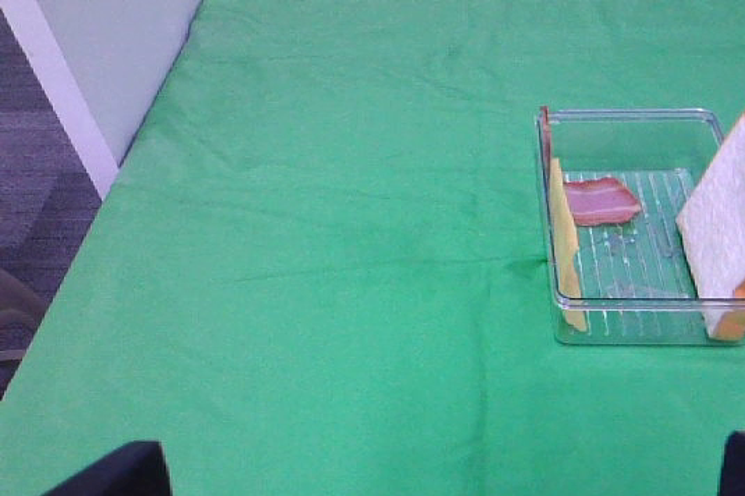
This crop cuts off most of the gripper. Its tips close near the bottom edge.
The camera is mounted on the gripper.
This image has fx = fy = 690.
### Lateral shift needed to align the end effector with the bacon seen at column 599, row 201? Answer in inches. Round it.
right 5

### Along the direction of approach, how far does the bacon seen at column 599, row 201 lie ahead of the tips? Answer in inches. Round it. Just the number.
16

